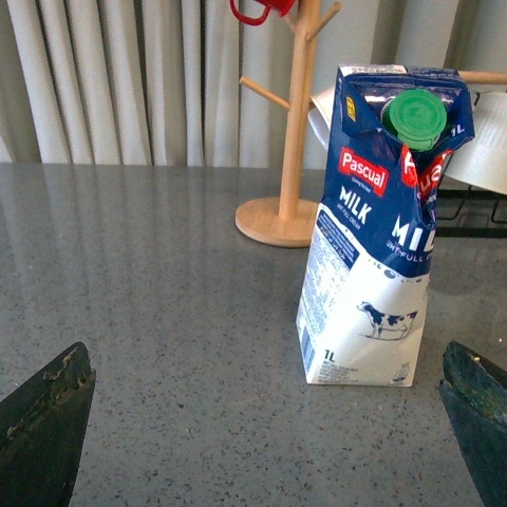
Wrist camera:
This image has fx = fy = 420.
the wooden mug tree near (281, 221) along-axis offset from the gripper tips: 387mm
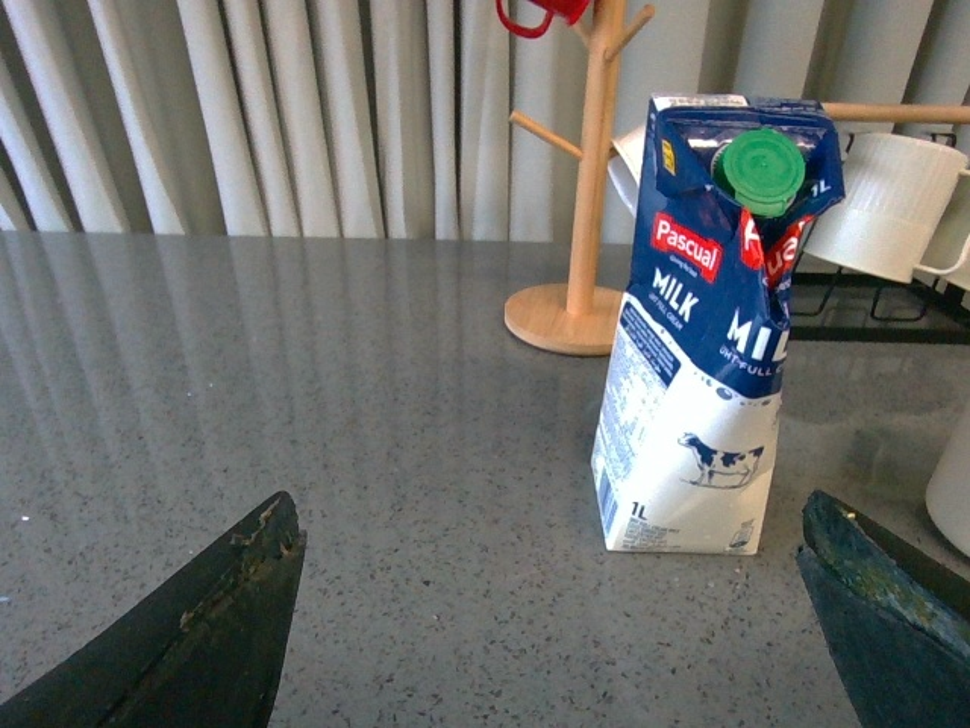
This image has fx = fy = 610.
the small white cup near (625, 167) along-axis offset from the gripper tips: 392mm
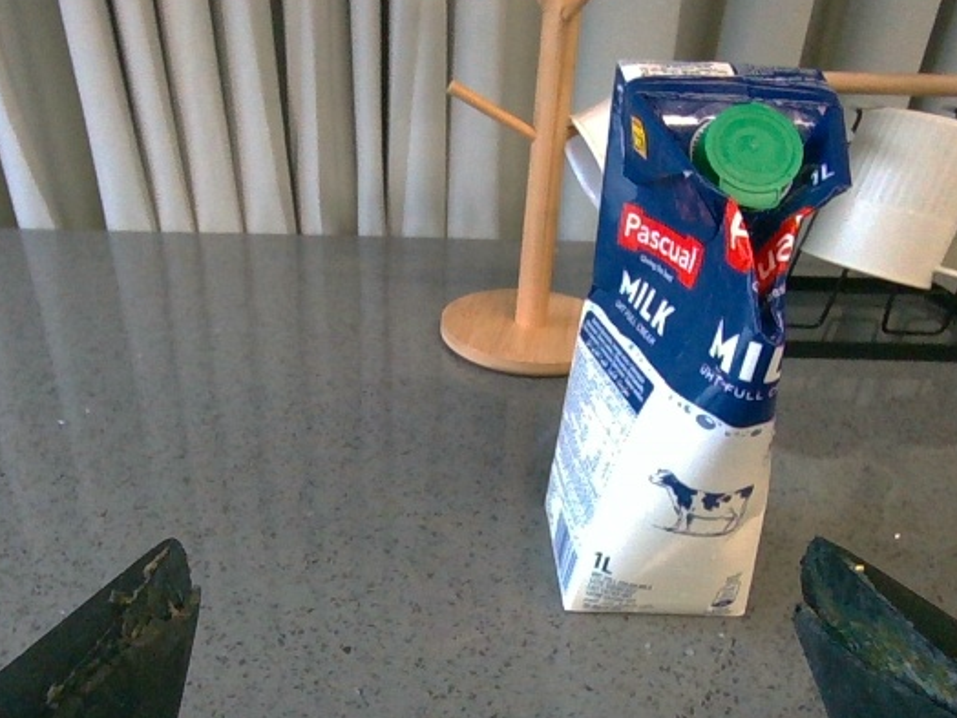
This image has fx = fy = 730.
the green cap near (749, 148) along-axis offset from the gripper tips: 149mm
